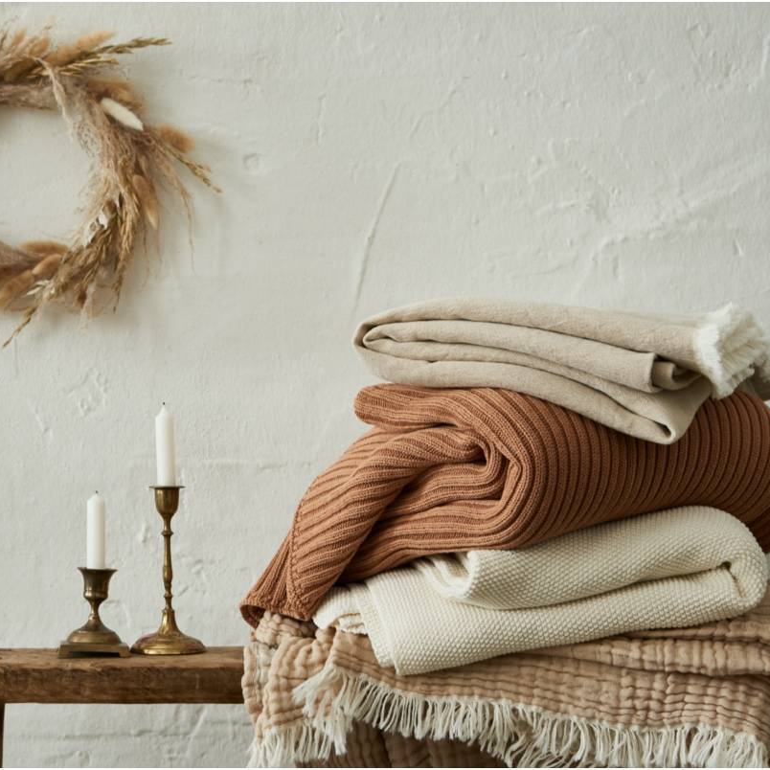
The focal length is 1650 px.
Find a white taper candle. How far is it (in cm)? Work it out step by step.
Pixel: (165, 448)
Edges: (165, 404), (166, 485)
Apparent size = √((166 − 165)² + (485 − 404)²) = 81 px
Actual size ≈ 8.8 cm
Distance from the camera = focal length × actual size ÷ apparent size = 1650 × 8.8 ÷ 81 = 179.3 cm
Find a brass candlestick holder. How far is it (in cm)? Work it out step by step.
Pixel: (169, 627)
Edges: (168, 486), (168, 654)
Apparent size = 654 − 486 = 168 px
Actual size ≈ 18.3 cm
Distance from the camera = focal length × actual size ÷ apparent size = 1650 × 18.3 ÷ 168 = 179.7 cm
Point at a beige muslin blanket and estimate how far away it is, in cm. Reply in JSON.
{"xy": [583, 356], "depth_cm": 153.2}
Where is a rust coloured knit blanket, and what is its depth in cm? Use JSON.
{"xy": [521, 484], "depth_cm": 151.2}
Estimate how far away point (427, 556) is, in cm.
162.8
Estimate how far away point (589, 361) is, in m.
1.527
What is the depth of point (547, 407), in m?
1.555
